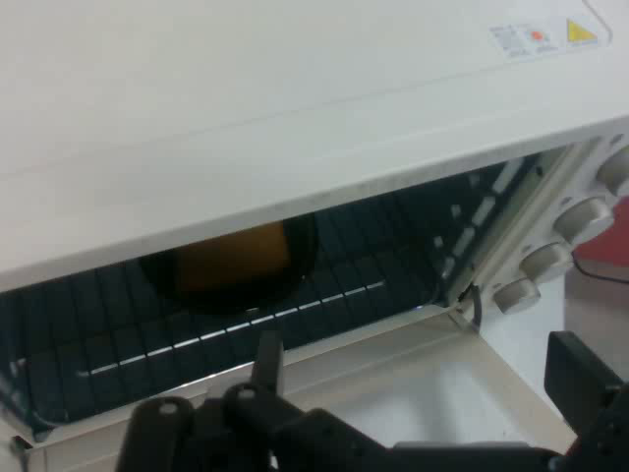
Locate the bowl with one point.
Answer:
[236,265]

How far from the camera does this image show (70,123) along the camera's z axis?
248 millimetres

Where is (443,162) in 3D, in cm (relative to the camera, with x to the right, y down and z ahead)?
(5.6, -3.1, 25.7)

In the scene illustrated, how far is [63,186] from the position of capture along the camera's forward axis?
0.764 ft

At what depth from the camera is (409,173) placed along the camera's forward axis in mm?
254

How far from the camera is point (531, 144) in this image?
0.887ft

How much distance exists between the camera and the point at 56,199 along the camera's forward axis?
23.0 centimetres

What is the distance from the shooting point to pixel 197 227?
0.232 metres

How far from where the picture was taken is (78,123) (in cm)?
24.9

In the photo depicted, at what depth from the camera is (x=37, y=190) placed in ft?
0.758
